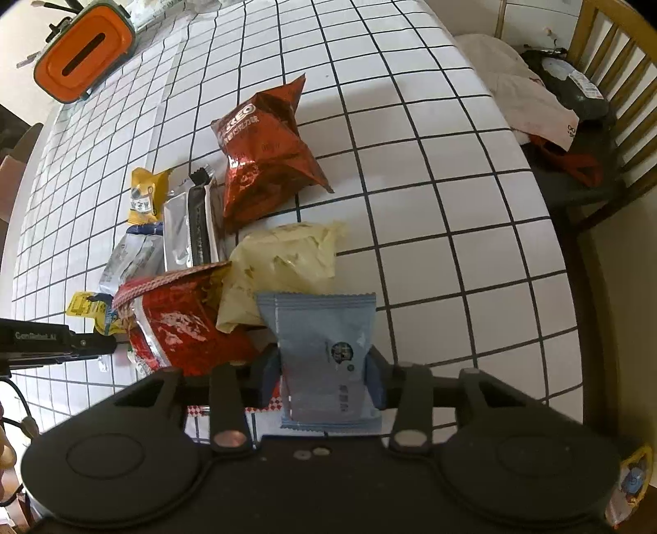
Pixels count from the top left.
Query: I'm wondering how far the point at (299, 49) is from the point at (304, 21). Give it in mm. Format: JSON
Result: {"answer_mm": 68}
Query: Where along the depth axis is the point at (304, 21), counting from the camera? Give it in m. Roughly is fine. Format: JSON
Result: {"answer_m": 0.26}
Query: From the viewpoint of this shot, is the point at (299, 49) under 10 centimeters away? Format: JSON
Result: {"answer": false}
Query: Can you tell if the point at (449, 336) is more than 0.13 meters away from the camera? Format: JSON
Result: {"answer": true}
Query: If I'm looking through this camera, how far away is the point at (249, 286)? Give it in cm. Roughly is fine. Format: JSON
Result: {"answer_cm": 15}
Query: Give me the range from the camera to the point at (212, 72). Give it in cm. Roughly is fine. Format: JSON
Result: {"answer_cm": 27}
